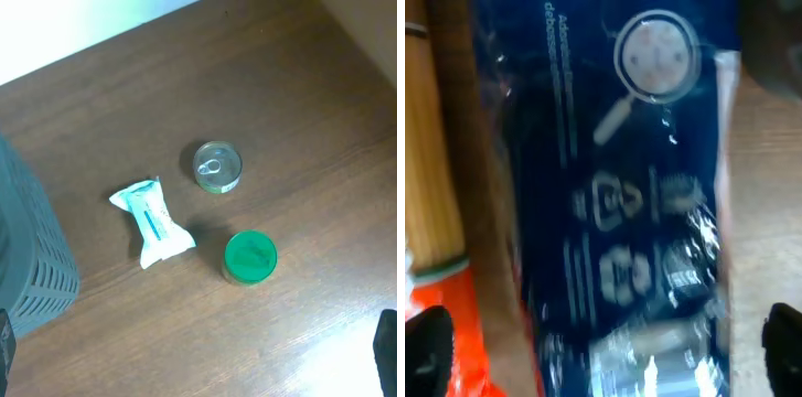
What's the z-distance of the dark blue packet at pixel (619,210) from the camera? Approx. 7.6 centimetres
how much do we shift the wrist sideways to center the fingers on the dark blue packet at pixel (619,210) Right 0.1 centimetres
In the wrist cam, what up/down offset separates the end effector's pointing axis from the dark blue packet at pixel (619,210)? Up 3.7 centimetres
